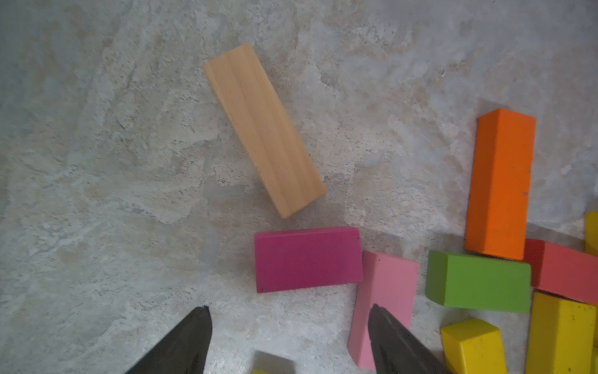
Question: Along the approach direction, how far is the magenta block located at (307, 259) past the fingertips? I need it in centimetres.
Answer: Measured along the approach axis, the fingertips are short of the magenta block located at (307, 259) by 2.2cm.

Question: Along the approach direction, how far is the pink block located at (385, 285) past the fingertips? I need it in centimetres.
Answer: Measured along the approach axis, the fingertips are short of the pink block located at (385, 285) by 1.9cm.

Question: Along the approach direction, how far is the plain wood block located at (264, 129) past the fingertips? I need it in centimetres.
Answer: Measured along the approach axis, the fingertips are short of the plain wood block located at (264, 129) by 5.1cm.

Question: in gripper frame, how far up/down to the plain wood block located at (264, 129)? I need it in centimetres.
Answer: The gripper's vertical error to the plain wood block located at (264, 129), expressed in its own frame, is 6.8cm up.

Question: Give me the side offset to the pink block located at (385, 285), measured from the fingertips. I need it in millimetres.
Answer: The side-to-side move that centers the gripper on the pink block located at (385, 285) is 52mm to the right.

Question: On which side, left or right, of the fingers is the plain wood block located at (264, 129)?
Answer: In the photo, the plain wood block located at (264, 129) is found to the left of the gripper.

